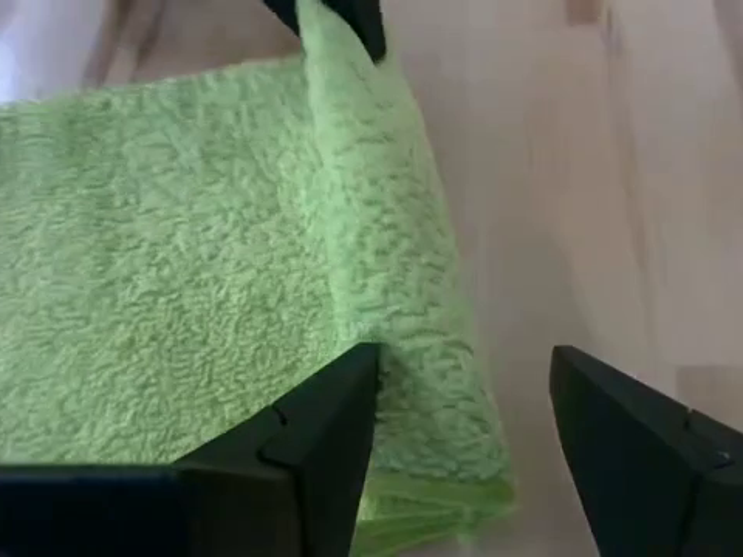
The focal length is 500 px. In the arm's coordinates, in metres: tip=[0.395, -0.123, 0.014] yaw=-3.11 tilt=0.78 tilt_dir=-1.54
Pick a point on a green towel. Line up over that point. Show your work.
Green towel: at (192, 231)
Where the gripper would land: (474, 370)
Error right in the image: about -0.081 m
Error up in the image: about 0.049 m
Image right, in the arm's axes = (cos(yaw), sin(yaw)) = (cos(-3.11), sin(-3.11)) = (-1.000, -0.032)
Image up, in the arm's axes = (-sin(yaw), cos(yaw)) = (0.032, -1.000)
Move = error right * image right + error up * image up = -0.081 * (-1.000, -0.032) + 0.049 * (0.032, -1.000) = (0.083, -0.046) m
Goal = tip + move = (0.395, -0.123) + (0.083, -0.046) = (0.478, -0.169) m
Length of the move = sqrt(0.083^2 + (-0.046)^2) = 0.095 m
Lined up to begin with (within 0.02 m)? 0.095 >= 0.02, so no
